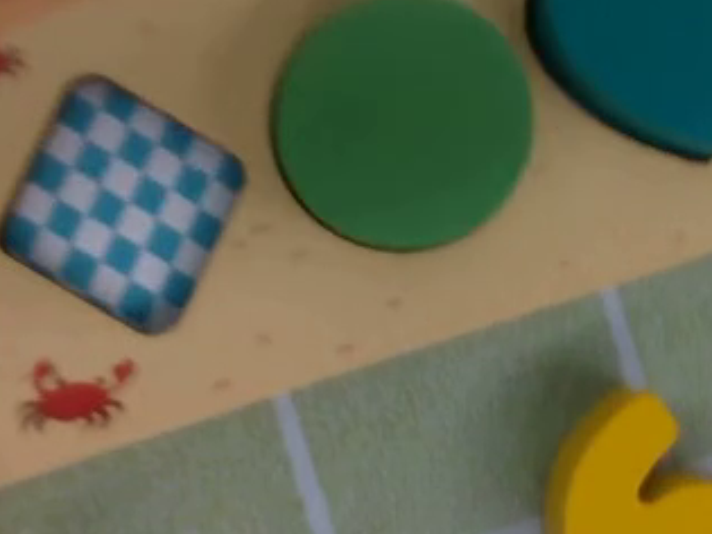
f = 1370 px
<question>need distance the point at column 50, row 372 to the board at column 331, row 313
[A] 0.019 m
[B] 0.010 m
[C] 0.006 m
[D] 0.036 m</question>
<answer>D</answer>
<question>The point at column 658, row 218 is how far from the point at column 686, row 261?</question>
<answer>0.007 m</answer>
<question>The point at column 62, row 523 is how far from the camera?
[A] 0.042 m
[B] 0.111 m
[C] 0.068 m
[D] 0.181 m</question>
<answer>D</answer>
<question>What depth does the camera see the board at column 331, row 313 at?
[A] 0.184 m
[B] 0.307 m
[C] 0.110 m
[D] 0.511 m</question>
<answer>A</answer>
